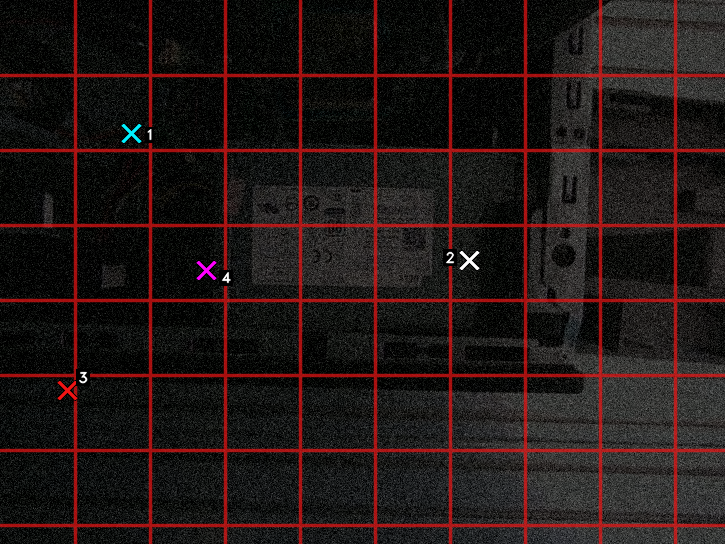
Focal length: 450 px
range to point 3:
35 cm
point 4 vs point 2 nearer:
point 2
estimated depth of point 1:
32 cm
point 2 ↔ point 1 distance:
26 cm
